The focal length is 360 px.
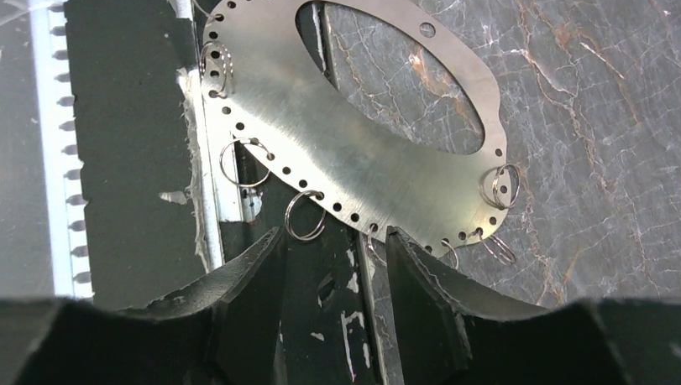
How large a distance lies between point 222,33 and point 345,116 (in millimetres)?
69

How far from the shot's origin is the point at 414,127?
185mm

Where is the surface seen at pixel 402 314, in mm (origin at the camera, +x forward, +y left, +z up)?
(113, -19, -38)

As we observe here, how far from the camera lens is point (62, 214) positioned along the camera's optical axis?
151 millimetres

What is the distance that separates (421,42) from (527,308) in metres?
0.158

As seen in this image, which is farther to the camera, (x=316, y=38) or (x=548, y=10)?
(x=548, y=10)

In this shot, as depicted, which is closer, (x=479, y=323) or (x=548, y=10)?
(x=479, y=323)

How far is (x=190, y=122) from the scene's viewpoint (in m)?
0.164

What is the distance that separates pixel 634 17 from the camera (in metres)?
0.218

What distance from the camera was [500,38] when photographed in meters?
0.200

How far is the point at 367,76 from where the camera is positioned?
0.605 ft

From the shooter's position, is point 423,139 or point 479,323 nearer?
point 479,323

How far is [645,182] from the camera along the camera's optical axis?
0.677ft

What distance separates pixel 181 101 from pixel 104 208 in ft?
0.188

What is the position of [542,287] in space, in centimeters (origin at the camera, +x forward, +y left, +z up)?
(18.8, -10.6, -5.0)

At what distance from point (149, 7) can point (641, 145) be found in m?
0.271

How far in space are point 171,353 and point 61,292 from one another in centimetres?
13.6

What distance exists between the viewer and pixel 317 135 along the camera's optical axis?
0.172 metres

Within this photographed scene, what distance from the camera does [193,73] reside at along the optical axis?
166 millimetres

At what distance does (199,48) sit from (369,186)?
10.4 cm

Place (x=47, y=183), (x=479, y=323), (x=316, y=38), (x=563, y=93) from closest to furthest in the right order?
1. (x=479, y=323)
2. (x=47, y=183)
3. (x=316, y=38)
4. (x=563, y=93)

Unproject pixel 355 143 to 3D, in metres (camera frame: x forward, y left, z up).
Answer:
(0.177, -0.007, 0.024)

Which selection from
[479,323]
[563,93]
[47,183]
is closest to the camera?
[479,323]
